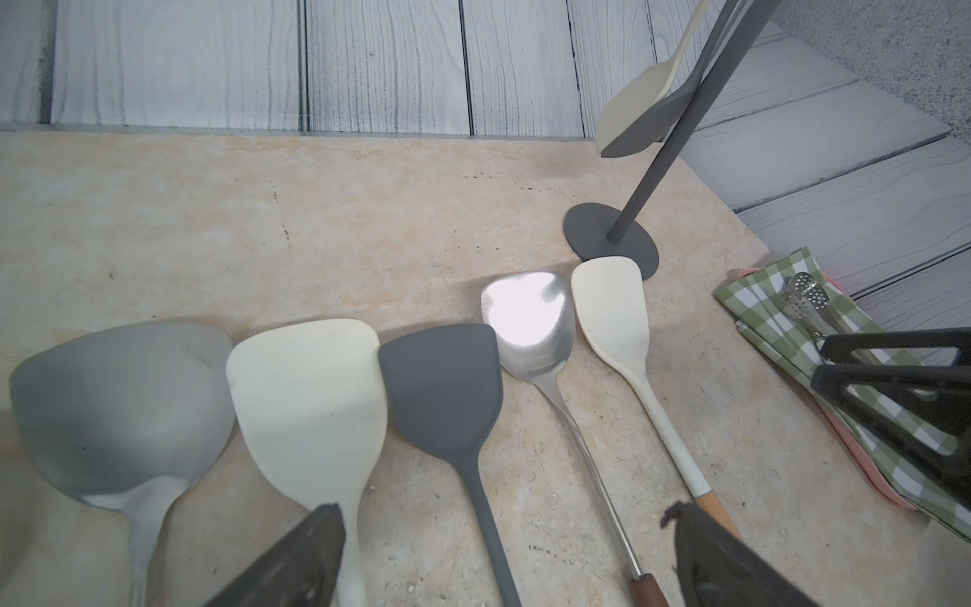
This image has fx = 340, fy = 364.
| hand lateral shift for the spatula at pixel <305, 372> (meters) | 0.12 left |
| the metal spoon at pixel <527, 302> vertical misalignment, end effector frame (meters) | 0.04 down |
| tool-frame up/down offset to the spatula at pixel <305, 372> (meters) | 0.04 down |
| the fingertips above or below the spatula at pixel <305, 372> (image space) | below |
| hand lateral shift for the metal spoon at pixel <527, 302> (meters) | 0.03 right |
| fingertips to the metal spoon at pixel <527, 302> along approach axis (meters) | 0.22 |
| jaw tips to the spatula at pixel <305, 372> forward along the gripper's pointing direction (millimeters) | 120 |
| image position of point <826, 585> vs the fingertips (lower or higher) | lower |
